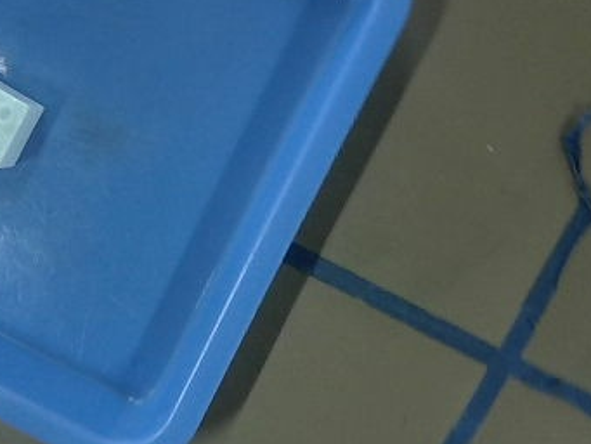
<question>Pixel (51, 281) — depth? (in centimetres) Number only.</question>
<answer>37.6</answer>
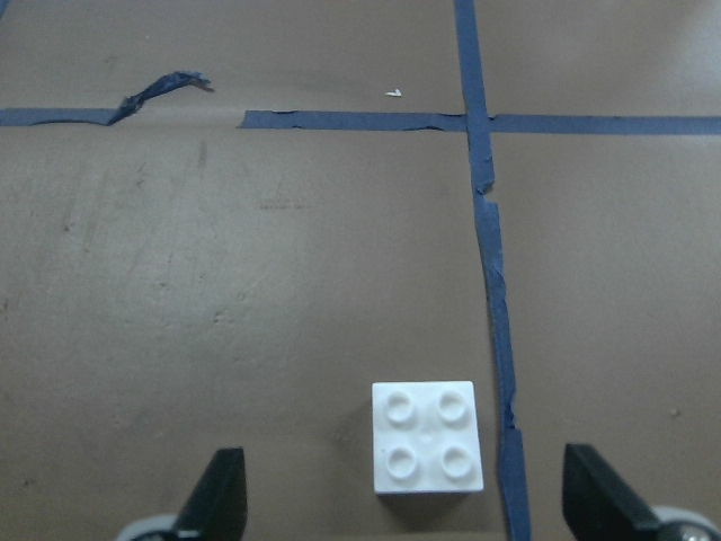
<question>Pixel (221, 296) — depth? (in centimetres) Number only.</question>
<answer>19.9</answer>
